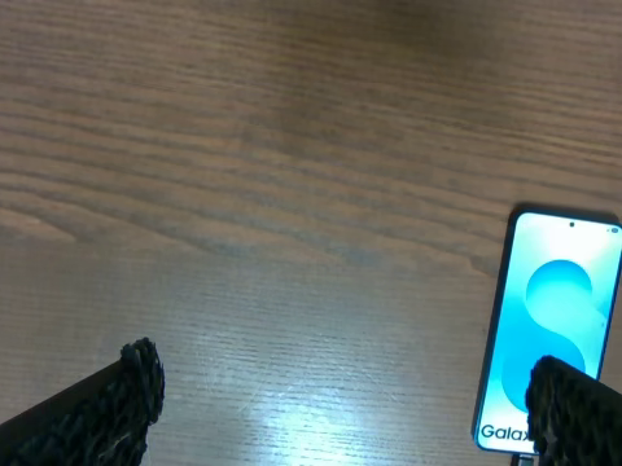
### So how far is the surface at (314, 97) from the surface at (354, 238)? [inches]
3.5 inches

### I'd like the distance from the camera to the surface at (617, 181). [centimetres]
25.3 centimetres

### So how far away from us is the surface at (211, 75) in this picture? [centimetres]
25.0 centimetres

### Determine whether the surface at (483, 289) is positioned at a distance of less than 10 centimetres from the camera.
No

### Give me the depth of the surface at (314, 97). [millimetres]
251 millimetres

